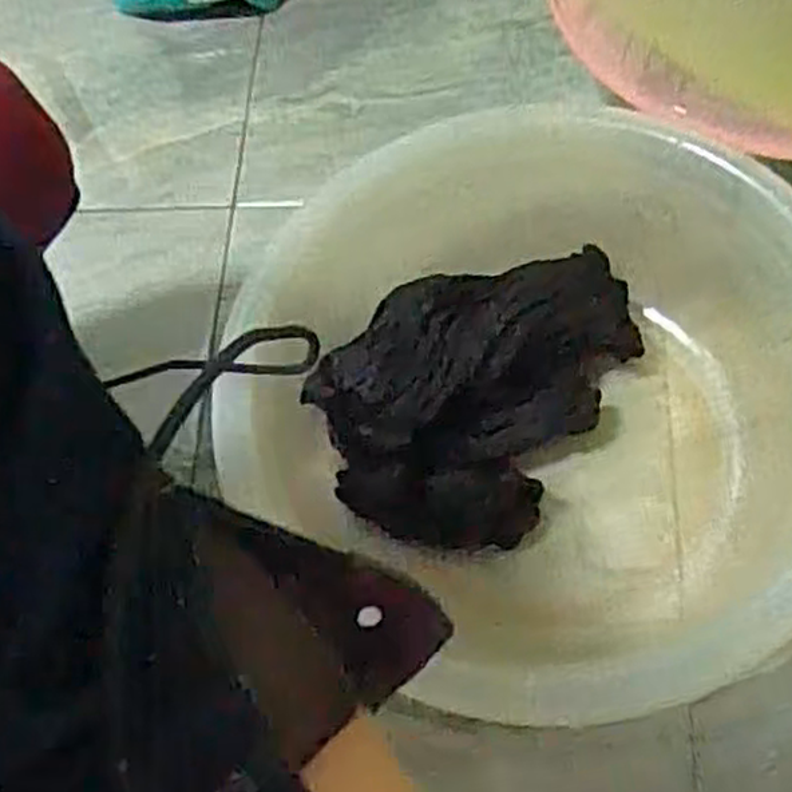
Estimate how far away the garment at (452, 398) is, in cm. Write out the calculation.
Opposite edges: (319, 359), (641, 357)
Real size: about 19.2 cm
Apparent size = sqrt((641 - 319)^2 + (359 - 357)^2) = 322 px
Focal length: about 980 px
Distance from the camera = focal length * real size / apparent size = 980 * 19.2 / 322 = 58.4 cm
